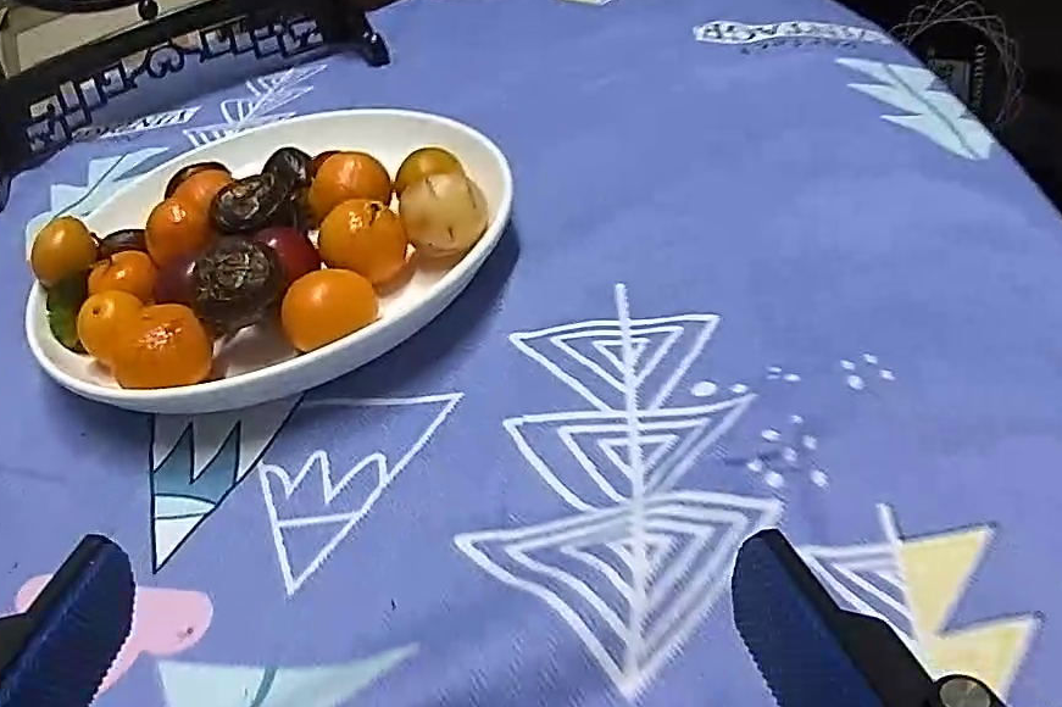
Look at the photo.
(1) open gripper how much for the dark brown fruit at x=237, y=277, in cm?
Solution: 4.0
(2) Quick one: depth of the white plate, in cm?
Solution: 27.0
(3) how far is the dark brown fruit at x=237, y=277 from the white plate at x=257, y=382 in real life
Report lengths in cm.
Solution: 5.1
